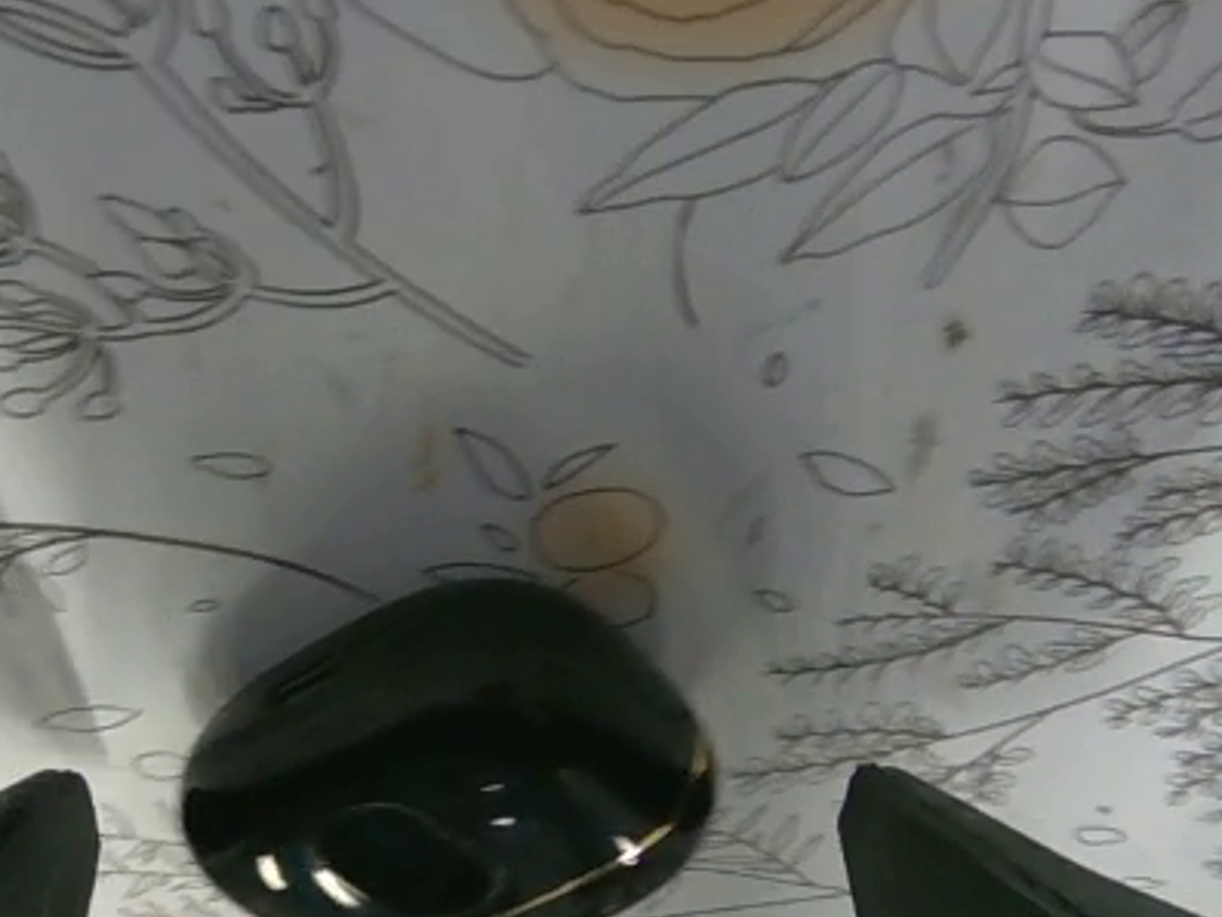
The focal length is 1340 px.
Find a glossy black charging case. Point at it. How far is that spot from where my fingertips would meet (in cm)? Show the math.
Where the fingertips would meet: at (467, 797), depth ≈ 14.9 cm
Glossy black charging case: at (447, 789), depth ≈ 12.8 cm
Ahead = object depth - fingertip depth = 12.8 - 14.9 = -2.1 cm
Right of the fingertips ≈ -0.2 cm
Down from the fingertips ≈ -0.3 cm
Straight-line distance = √(ahead² + right² + down²) = √((-2.1)² + (-0.2)² + (-0.3)²) = 2.1 cm
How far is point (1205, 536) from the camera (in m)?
0.13
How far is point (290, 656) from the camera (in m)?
0.14
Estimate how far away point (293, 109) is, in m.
0.10
